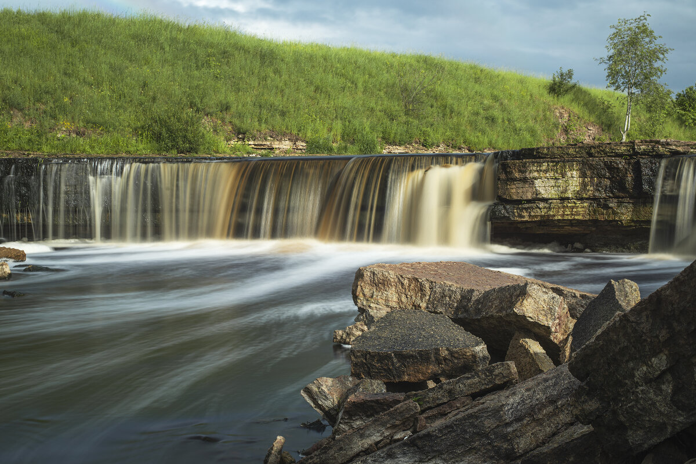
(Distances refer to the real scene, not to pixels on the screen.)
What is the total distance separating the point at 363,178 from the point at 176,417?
9.63 meters

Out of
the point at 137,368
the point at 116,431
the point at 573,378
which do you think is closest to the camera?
the point at 573,378

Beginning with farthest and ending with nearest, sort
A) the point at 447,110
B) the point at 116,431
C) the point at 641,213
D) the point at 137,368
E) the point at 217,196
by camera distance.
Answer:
the point at 447,110 > the point at 217,196 > the point at 641,213 > the point at 137,368 > the point at 116,431

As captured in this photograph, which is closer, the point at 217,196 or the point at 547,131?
the point at 217,196

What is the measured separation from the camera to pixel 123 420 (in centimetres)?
328

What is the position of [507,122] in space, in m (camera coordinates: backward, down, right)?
(-30.33, -6.30, 9.15)

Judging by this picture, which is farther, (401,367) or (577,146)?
(577,146)

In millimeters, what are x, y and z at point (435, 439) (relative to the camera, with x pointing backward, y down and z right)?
(-2166, 851, 357)

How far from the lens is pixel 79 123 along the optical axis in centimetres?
2080

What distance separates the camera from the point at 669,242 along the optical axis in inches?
392

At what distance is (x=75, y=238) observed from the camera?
13.7 m

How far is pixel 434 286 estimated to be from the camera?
432cm

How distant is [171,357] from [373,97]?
2687cm

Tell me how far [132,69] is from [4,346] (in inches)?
915

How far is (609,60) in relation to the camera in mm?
28734

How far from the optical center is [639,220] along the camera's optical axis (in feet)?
33.9

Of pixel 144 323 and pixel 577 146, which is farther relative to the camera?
pixel 577 146

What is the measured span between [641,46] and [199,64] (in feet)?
76.2

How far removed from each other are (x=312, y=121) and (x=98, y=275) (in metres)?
17.8

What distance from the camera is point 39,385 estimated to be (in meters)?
3.91

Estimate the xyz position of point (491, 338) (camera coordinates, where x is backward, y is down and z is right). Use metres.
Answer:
(-3.83, 0.77, 1.04)

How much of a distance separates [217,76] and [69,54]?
22.6ft

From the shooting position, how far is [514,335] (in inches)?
138
